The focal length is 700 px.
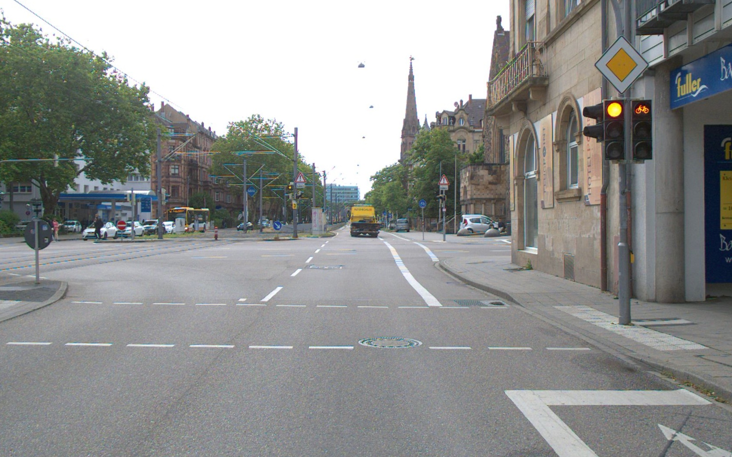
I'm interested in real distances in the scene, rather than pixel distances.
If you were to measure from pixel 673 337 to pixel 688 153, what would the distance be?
471cm

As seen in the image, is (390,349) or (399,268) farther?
(399,268)

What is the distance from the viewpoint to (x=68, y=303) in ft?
39.2

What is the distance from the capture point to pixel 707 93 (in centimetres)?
1082

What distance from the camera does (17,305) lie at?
11512mm

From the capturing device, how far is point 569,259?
16151 millimetres

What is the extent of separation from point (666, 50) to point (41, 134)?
65.8 meters

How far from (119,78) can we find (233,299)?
220 ft

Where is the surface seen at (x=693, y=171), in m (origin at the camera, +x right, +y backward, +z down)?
(5.73, -12.24, -0.95)

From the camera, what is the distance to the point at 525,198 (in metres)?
21.0

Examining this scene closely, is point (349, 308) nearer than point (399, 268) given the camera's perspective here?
Yes

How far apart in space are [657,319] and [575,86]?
6.63m

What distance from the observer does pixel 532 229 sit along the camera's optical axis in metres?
21.0

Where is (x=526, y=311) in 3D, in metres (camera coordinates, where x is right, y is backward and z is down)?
(2.64, -11.54, 1.31)

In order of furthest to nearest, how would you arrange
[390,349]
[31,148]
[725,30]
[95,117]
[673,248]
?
[95,117]
[31,148]
[673,248]
[725,30]
[390,349]

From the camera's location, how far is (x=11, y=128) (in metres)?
66.0

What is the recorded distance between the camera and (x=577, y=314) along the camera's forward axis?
1113 cm

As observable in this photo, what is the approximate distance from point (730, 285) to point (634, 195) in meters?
2.30

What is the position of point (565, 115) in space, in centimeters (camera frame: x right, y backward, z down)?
(468, -1644, -255)

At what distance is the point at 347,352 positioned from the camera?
7777mm

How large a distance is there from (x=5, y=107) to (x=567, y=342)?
7293cm

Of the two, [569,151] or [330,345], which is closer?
[330,345]

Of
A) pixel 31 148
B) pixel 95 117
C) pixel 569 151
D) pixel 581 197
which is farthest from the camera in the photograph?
pixel 95 117
